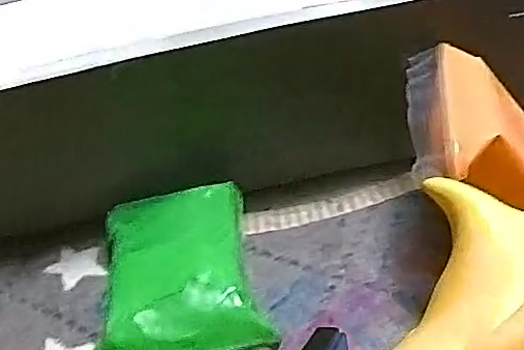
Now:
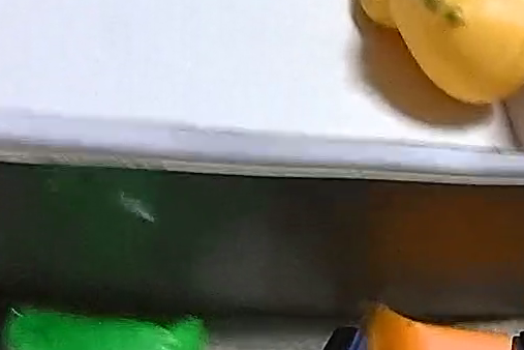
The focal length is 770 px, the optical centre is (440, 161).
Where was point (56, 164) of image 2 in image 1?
[101, 72]
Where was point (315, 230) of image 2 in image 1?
[278, 84]
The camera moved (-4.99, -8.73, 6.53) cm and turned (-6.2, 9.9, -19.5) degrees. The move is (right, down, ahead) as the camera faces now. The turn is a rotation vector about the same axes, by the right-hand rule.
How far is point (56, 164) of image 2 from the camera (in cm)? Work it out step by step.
In image 1: (101, 72)
Lens distortion: too large to triangulate
Depth by eye: about 12.4 cm
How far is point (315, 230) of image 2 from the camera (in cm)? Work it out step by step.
In image 1: (278, 84)
Lens distortion: small
Corrected for the turn = (278, 84) rotated by (6.2, -9.9, 19.5) degrees = (183, -83)
Parallax in y = -83 - 230 = -313 px
Pixels from centre = -83 - 161 = -244 px
Depth = (focal length * move down - pixels from centre * move ahead) / parallax = (770 * (-8.73) - (-244) * 6.53) / (-313) = (-6722.1 - (-1593.32)) / (-313) = -5128.78 / (-313) = 16.4 cm
